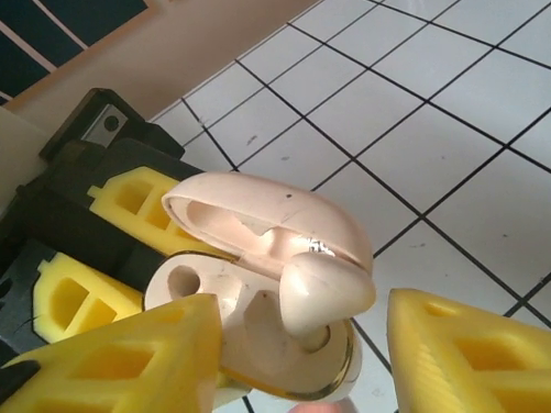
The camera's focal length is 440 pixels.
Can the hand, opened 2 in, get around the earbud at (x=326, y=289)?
Yep.
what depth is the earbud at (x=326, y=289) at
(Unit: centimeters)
About 8.1 cm.
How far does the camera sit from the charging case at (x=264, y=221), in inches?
About 3.7 in.
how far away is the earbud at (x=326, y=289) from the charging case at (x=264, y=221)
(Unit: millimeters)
About 20 mm.
